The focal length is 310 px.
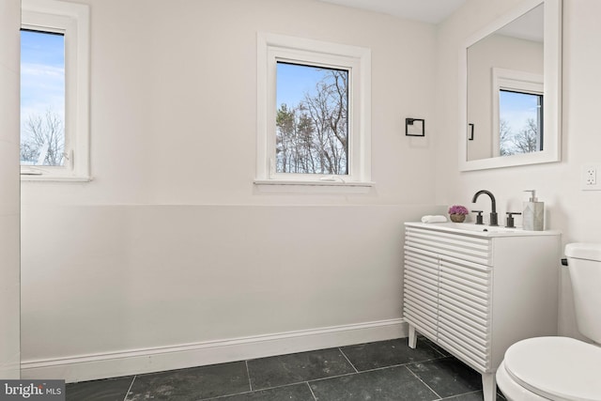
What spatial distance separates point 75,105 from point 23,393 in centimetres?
144

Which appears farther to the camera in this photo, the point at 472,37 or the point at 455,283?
the point at 472,37

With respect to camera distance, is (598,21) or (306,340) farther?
(306,340)

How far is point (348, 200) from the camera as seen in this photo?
2.25 metres

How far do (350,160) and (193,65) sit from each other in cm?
123

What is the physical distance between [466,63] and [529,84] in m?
0.54

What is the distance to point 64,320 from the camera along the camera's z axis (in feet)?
5.65

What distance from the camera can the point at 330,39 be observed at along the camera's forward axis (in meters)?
2.20

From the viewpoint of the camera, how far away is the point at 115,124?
182 centimetres

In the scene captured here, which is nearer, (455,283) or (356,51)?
(455,283)

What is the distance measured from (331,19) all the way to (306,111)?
66cm

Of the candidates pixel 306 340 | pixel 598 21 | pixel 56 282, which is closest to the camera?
pixel 598 21

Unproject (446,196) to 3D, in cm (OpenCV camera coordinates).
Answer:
(111, -3, 237)

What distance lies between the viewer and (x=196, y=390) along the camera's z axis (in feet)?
5.42

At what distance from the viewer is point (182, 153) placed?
75.5 inches

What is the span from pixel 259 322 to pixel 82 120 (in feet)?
5.22

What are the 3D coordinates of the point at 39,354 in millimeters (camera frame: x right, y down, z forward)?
(-1410, 833, 1691)

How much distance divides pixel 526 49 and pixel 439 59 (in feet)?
2.49

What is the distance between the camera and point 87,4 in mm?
1771

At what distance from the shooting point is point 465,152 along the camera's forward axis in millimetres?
2178

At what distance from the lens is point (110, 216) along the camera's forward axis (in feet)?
5.81

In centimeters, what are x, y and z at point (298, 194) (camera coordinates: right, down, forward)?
(-2, -4, 214)

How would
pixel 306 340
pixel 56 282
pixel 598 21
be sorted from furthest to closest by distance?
pixel 306 340, pixel 56 282, pixel 598 21
